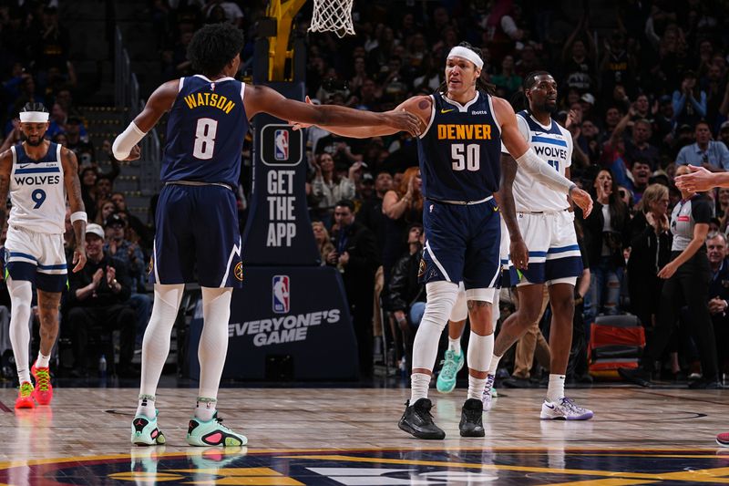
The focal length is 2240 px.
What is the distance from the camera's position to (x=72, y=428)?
14.0 m

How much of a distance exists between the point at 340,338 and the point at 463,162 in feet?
28.7

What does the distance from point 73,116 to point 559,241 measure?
17.4 m

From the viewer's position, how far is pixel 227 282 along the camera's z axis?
12373 mm

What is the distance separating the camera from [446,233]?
13470 millimetres

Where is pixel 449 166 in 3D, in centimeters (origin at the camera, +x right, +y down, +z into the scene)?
(52, -46, 1361)

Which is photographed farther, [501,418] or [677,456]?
[501,418]

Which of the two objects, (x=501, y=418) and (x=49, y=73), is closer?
(x=501, y=418)

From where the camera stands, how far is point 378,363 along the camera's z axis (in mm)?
26925

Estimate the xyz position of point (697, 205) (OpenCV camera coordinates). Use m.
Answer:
(3.27, -0.37, 21.98)

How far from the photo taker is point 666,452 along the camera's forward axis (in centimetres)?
1224

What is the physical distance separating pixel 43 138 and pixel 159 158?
46.3 feet

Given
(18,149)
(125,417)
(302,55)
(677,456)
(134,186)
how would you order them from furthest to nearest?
(134,186) > (302,55) > (18,149) > (125,417) > (677,456)

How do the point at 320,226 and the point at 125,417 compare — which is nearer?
the point at 125,417

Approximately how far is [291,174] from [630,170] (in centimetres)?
1032

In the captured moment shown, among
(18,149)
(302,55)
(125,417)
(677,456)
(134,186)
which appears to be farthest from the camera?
(134,186)

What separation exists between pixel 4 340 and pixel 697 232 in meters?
7.51

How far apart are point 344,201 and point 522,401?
7769mm

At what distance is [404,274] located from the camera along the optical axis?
24.0 metres

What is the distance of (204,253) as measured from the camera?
12.3 m

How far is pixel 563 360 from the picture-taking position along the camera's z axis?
1597 cm

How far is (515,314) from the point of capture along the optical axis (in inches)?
656

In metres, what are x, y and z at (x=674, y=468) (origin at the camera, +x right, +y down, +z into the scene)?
(1.53, 1.11, 11.04)
